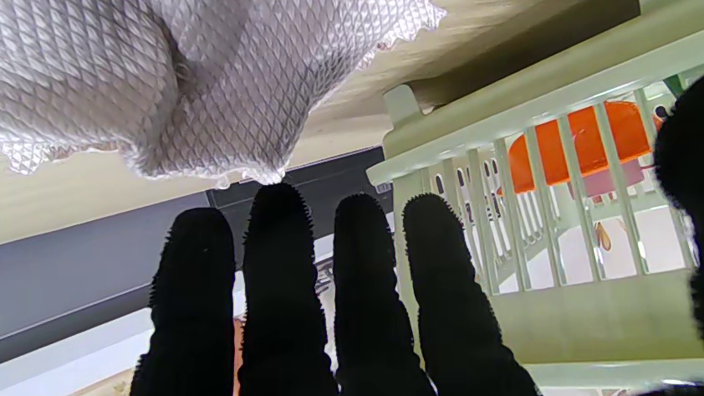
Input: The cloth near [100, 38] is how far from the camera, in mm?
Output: 130
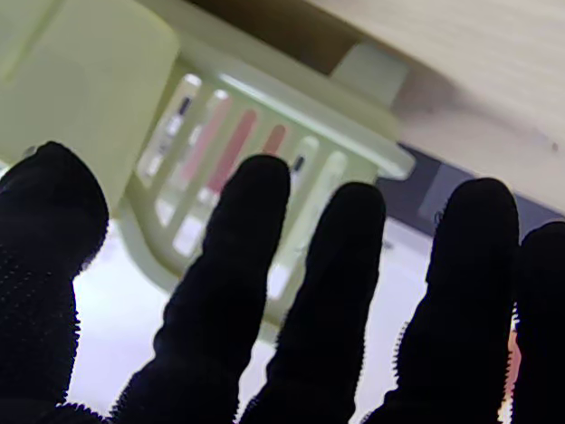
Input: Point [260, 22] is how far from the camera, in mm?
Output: 387
